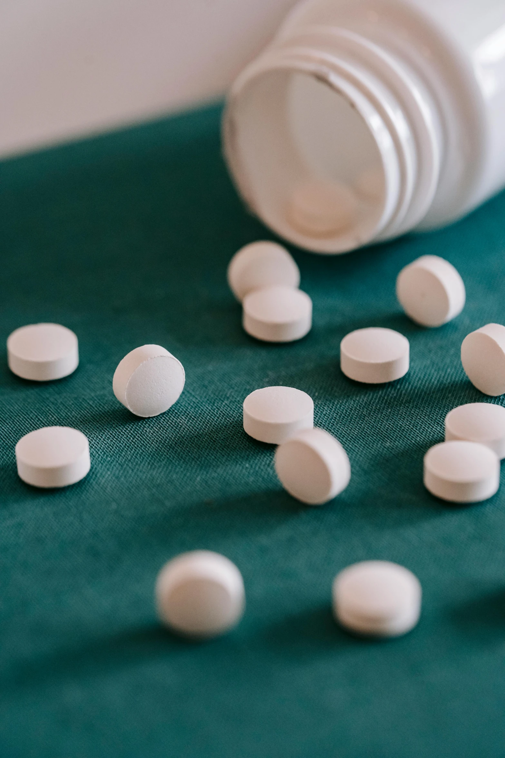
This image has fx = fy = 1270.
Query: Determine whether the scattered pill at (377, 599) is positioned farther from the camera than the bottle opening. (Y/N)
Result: N.
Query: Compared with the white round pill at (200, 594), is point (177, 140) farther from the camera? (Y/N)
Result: Y.
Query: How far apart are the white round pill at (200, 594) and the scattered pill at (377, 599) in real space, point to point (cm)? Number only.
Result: 1.8
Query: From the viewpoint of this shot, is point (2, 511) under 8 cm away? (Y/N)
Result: N.
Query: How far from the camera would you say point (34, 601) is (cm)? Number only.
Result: 13.4
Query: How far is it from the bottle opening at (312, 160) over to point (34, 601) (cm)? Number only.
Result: 10.1
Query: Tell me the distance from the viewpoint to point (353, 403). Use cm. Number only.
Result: 16.4
